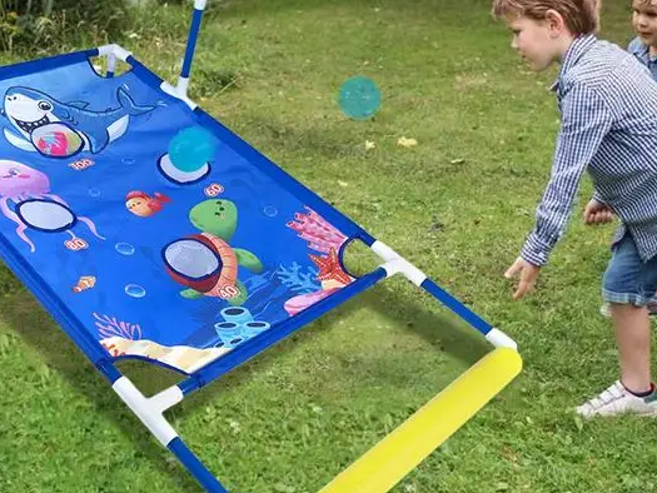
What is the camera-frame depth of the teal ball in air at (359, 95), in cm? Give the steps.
Edge pixels: (359, 75), (359, 120)
Real span parallel to the image plane ≈ 27.4 cm
Span in the image = 120 - 75 = 45 px
Focal length ≈ 960 px
Depth = focal length * real span / span in the image = 960 * 27.4 / 45 = 584.5 cm
